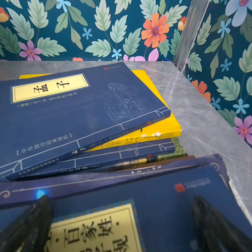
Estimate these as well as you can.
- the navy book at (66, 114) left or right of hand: Left
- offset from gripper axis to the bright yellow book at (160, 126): Right: 52 millimeters and up: 8 millimeters
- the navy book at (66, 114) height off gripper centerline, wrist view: Up: 23 millimeters
